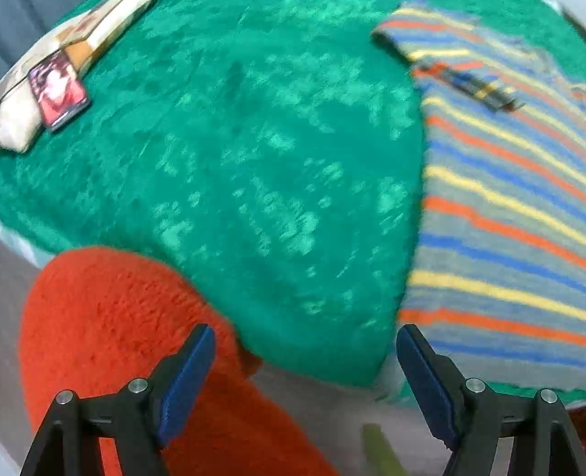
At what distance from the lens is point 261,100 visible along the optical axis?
230mm

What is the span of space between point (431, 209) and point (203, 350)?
17.5 centimetres

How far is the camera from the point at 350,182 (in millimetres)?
200

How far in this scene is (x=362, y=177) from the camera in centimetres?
20.1

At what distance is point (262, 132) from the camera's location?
0.219 meters

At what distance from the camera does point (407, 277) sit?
0.182 meters

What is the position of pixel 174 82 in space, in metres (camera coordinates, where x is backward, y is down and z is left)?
(-0.251, -0.168, 0.128)

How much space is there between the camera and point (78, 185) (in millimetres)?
229

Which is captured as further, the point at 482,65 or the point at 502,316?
the point at 482,65

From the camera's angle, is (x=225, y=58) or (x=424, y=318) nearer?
(x=424, y=318)

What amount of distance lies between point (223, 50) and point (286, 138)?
0.528 feet

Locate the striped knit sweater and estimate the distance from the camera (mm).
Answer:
(522, 233), 176 mm

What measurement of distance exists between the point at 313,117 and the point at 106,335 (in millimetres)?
213

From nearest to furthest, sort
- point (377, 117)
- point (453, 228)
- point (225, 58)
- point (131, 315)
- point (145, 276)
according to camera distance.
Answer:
point (131, 315)
point (145, 276)
point (453, 228)
point (377, 117)
point (225, 58)

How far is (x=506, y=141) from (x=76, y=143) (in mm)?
465

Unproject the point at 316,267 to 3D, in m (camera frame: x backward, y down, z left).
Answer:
(-0.192, 0.020, -0.016)

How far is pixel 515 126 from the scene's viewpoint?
0.685 feet

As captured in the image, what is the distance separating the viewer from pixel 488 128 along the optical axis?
20.8 cm
